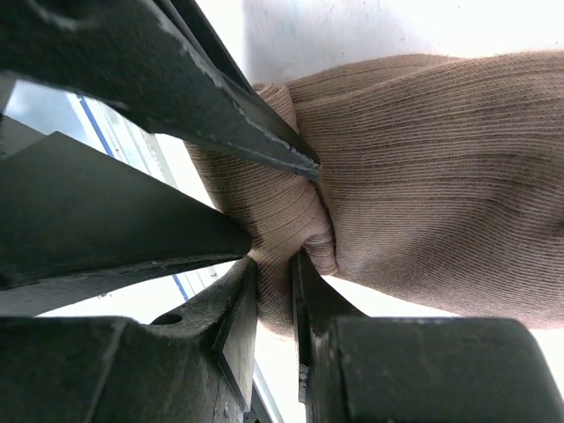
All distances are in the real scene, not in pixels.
How much is the distance from pixel (38, 266) to pixel (221, 208)? Roughly is fine. Answer: approx. 65 millimeters
Please identify which of pixel (218, 396) and pixel (302, 300) is nearest the camera. Answer: pixel (218, 396)
What distance separates pixel (463, 237) from the camera? Roughly is fine. Answer: approx. 91 millimeters
